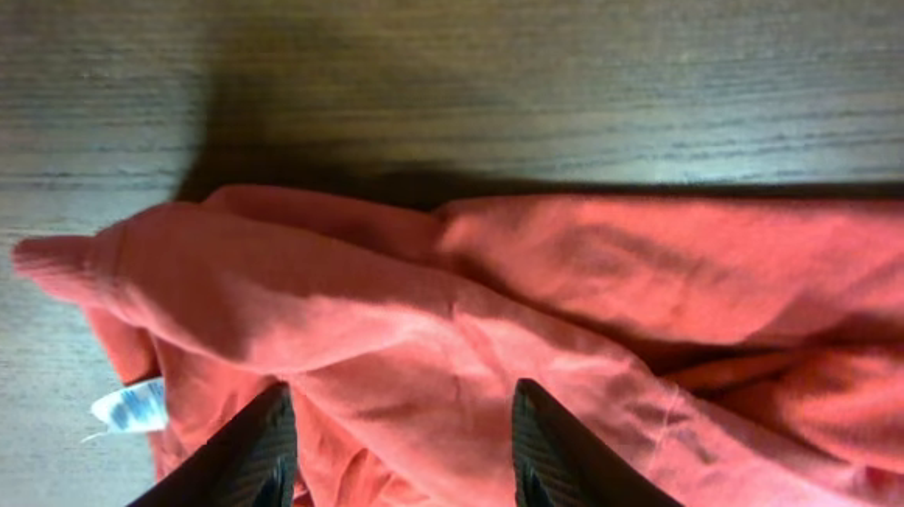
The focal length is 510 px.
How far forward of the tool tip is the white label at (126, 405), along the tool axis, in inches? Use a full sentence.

The forward distance from the fingertips along the gripper's pointing direction to the white label at (126, 405) is 2.4 in.

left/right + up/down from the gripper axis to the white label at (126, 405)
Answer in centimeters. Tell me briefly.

Move 9.8 cm left and 6.2 cm down.

